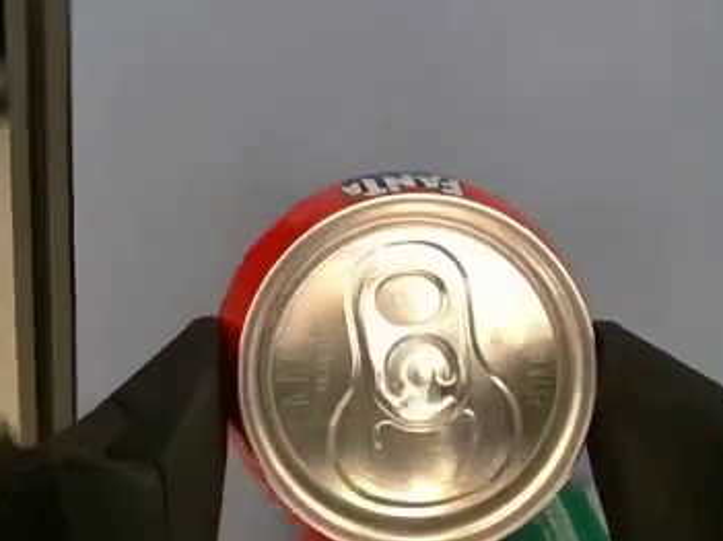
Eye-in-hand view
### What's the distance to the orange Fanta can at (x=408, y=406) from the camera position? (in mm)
About 95 mm.

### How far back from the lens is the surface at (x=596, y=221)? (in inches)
About 7.0 in.

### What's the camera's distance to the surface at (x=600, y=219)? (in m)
About 0.179 m.

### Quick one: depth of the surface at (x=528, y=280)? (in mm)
About 97 mm.

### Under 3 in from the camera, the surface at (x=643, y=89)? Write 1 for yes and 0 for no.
0

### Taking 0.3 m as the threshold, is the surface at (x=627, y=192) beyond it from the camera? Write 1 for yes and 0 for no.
0

